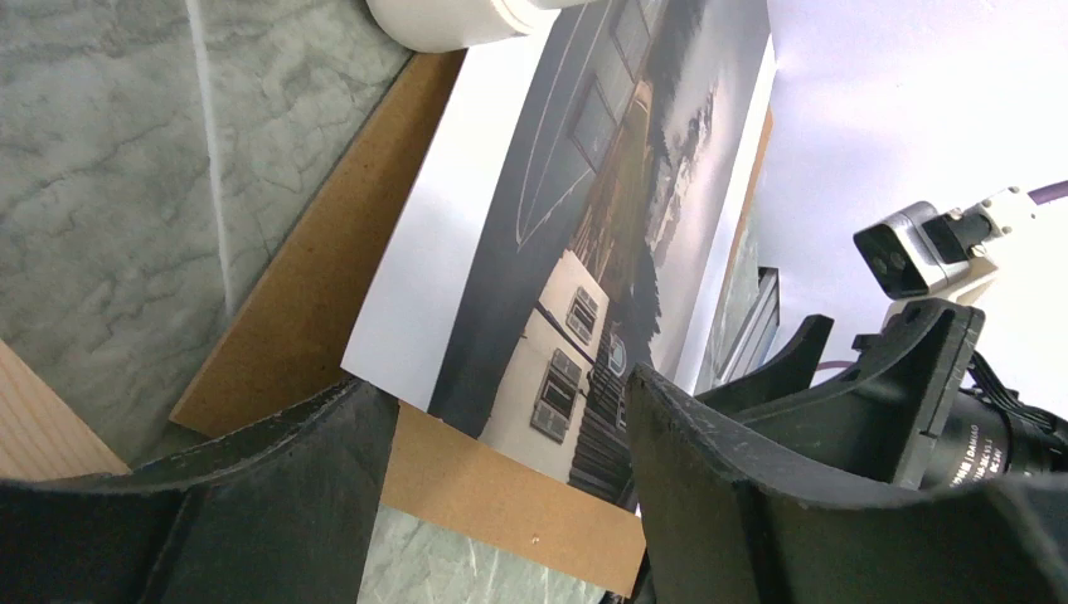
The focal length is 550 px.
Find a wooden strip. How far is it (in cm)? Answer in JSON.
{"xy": [457, 485], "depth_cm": 19.1}
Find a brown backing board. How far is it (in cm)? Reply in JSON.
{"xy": [272, 364], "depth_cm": 13.0}
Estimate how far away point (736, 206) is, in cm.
42.3
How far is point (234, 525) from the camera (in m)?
0.067
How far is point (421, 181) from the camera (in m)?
0.148
